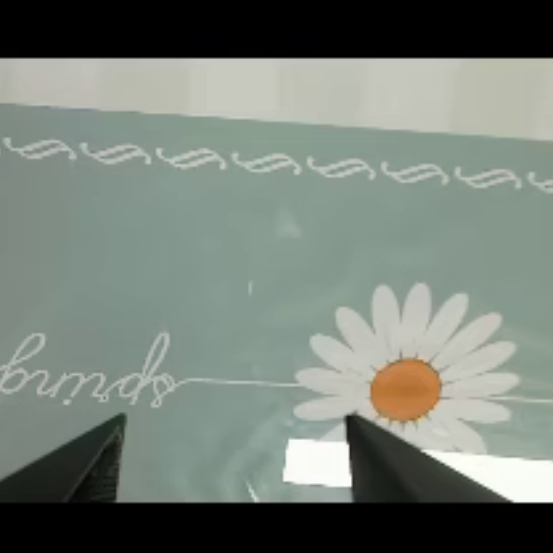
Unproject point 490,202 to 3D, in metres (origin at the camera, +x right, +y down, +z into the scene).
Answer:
(0.104, -0.036, 0.309)

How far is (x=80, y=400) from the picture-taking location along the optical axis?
325mm

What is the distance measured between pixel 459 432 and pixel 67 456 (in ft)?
0.840

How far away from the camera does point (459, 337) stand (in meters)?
0.330

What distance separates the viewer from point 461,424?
0.346 m

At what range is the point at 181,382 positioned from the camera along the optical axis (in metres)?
0.326

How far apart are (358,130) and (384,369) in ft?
0.414

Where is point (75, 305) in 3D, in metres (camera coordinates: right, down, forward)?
(-0.105, 0.015, 0.309)

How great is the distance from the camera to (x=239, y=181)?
0.975 ft

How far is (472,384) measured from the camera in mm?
339

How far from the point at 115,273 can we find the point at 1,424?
11.3cm

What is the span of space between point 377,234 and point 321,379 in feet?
0.276

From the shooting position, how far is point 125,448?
1.103ft

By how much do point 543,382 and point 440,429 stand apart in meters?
0.061

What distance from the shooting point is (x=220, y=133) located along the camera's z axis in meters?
0.290

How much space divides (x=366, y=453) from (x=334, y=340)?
152 millimetres

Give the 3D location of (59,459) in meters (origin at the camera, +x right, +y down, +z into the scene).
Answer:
(-0.055, 0.046, 0.148)

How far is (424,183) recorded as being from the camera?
0.997 feet
